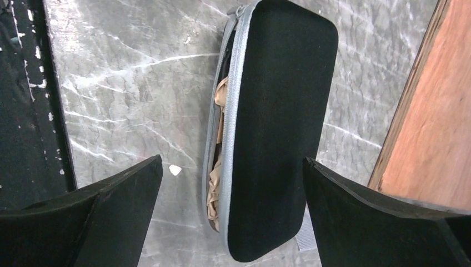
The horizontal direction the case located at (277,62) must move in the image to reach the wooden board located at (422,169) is right.
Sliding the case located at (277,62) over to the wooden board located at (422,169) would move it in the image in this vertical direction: down.
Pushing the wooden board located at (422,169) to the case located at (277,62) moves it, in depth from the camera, closer
